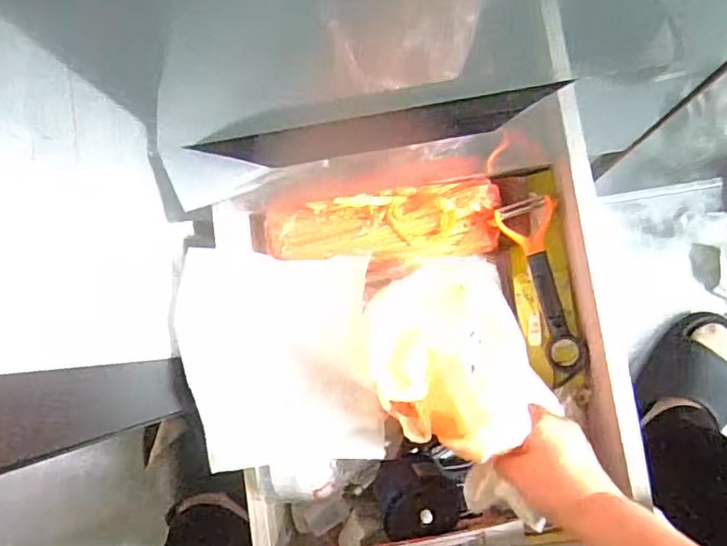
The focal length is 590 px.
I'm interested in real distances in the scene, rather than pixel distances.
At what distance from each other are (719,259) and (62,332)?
794 mm

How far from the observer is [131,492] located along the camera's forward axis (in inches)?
32.85

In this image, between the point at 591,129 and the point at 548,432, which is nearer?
the point at 548,432

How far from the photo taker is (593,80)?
2.997 feet

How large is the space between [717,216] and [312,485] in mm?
620

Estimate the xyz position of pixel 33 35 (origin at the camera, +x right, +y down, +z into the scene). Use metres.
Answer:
(-0.239, -0.172, 0.431)

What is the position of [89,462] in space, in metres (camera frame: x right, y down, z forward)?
(-0.392, 0.272, 0.848)

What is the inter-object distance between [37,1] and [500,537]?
602 millimetres

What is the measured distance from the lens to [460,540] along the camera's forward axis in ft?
1.901

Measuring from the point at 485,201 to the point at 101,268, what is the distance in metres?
0.391

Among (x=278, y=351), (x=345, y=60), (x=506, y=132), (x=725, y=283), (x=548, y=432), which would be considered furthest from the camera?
(x=725, y=283)

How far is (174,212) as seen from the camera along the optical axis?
0.625 metres

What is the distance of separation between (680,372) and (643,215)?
0.717 ft

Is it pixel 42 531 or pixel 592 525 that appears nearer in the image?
pixel 592 525

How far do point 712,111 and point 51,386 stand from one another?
2.779 ft

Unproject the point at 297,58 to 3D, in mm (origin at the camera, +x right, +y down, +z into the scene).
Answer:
(-64, -208, 571)

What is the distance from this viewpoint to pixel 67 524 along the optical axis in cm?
83.7

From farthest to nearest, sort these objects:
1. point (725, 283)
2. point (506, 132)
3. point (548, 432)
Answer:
point (725, 283) > point (506, 132) > point (548, 432)

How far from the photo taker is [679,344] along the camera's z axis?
76.0cm

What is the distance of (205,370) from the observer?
22.51 inches

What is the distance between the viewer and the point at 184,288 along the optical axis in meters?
0.580

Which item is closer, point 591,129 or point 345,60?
point 345,60

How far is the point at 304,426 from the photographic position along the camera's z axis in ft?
1.875
